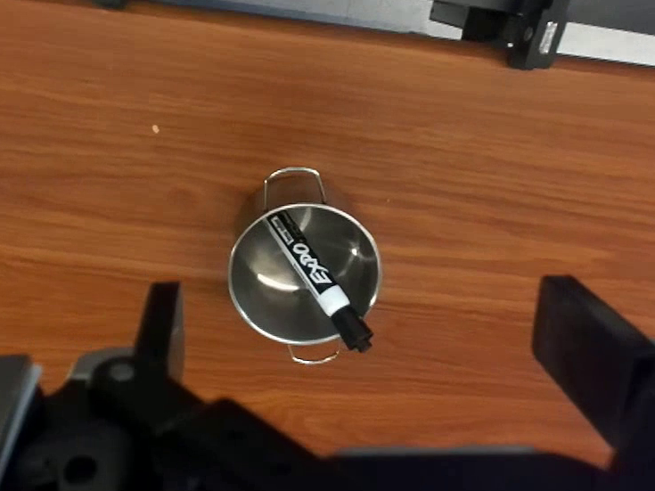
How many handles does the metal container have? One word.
Two

How far are the reddish-brown table at pixel x=53, y=182 and the pot at pixel x=268, y=307 from each other?
~17.5 cm.

Which one is more in the foreground, the spot at pixel x=25, y=155 or the spot at pixel x=384, y=292?
The spot at pixel x=25, y=155.

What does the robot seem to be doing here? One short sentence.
It seems to be moving a marker into or out of a small metal pot.

Of the spot at pixel x=225, y=207 and the spot at pixel x=387, y=4, which has the smaller depth?
The spot at pixel x=225, y=207.

For this image, determine the depth of the reddish-brown table at pixel x=53, y=182.
~44.0 cm.

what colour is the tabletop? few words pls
Reddish-brown wood

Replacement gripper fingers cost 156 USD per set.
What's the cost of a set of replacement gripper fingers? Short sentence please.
A set costs 156 USD.

